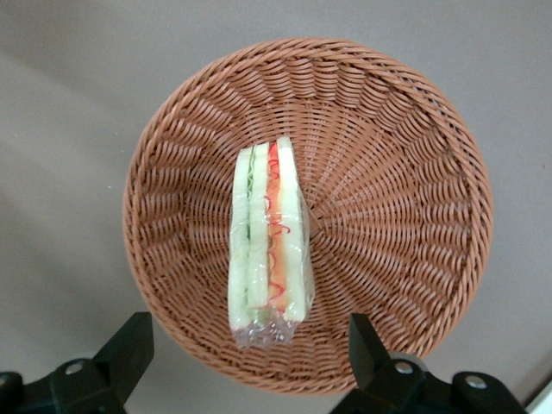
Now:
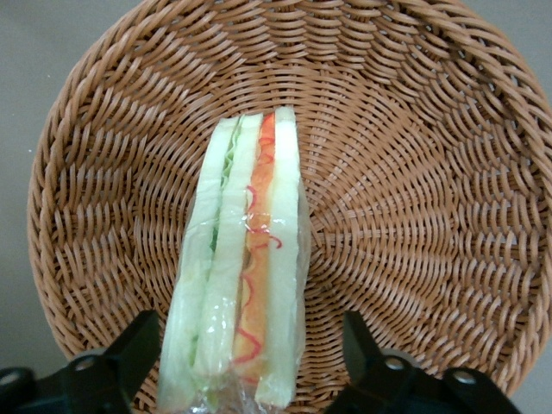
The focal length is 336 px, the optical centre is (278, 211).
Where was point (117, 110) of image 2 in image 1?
[171, 154]
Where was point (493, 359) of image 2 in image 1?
[449, 292]
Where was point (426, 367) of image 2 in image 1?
[409, 305]
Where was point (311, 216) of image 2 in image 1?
[312, 208]
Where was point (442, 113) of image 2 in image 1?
[395, 124]
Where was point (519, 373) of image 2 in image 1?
[466, 298]
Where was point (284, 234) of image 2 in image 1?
[291, 223]
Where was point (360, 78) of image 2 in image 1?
[334, 106]
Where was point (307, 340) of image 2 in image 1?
[321, 297]
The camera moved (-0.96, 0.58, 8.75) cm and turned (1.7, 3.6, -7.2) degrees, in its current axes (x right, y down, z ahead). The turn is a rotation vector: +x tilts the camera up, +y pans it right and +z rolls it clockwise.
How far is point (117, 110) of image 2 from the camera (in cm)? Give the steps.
Same point in image 1: (171, 154)
Lens distortion: small
With the camera's turn undone = (171, 154) rotated by (-1.7, -3.6, 7.2) degrees = (156, 149)
Disparity in x = 156 - 117 = 39 px
Pixels from centre = 156 - 278 = -122 px
Depth = (focal length * move right - pixels from centre * move ahead) / disparity = (336 * (-0.96) - (-122) * 8.75) / 39 = (-322.56 - (-1067.5)) / 39 = 744.94 / 39 = 19.1 cm
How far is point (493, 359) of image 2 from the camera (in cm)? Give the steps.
Same point in image 1: (449, 292)
Lens distortion: small
With the camera's turn undone = (449, 292) rotated by (-1.7, -3.6, 7.2) degrees = (413, 319)
Disparity in x = 413 - 493 = -80 px
Pixels from centre = 413 - 278 = 135 px
Depth = (focal length * move right - pixels from centre * move ahead) / disparity = (336 * (-0.96) - 135 * 8.75) / (-80) = (-322.56 - 1181.25) / (-80) = -1503.81 / (-80) = 18.8 cm
